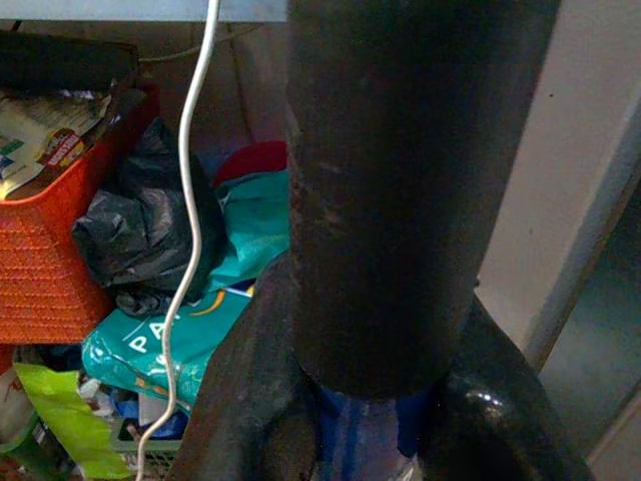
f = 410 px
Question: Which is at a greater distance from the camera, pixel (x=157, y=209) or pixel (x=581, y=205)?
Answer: From the camera's viewpoint, the farther of pixel (x=157, y=209) and pixel (x=581, y=205) is pixel (x=157, y=209).

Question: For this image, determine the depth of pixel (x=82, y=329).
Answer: Measured from the camera, pixel (x=82, y=329) is 471 mm away.

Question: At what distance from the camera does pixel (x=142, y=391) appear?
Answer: The image puts pixel (x=142, y=391) at a depth of 466 mm.

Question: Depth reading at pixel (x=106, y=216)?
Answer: In camera coordinates, pixel (x=106, y=216) has a depth of 402 mm.

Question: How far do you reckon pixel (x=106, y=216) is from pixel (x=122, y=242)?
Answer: The 3D distance between pixel (x=106, y=216) and pixel (x=122, y=242) comes to 30 mm.

